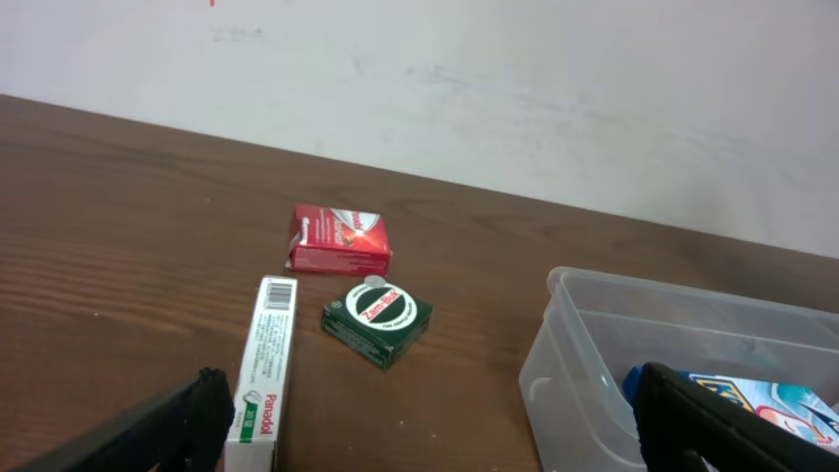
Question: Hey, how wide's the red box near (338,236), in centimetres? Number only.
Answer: 8.6

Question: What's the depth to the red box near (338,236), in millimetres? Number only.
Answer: 387

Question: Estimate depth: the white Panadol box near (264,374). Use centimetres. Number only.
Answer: 22.5

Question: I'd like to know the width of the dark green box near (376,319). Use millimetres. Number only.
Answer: 62

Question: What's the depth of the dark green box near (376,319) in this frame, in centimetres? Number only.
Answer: 31.9

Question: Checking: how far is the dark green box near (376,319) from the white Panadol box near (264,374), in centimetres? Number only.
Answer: 10.7

